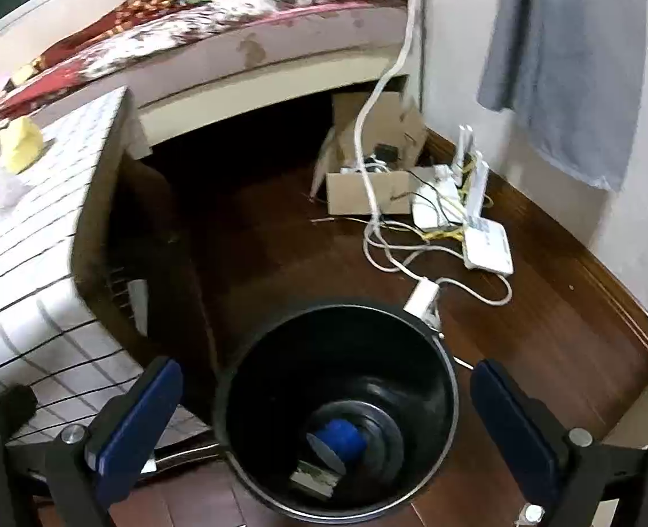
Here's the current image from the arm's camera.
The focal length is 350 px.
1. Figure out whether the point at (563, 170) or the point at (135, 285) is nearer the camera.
point at (563, 170)
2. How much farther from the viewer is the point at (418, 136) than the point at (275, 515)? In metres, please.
0.319
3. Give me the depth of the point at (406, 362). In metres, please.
0.414
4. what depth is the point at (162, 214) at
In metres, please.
0.699
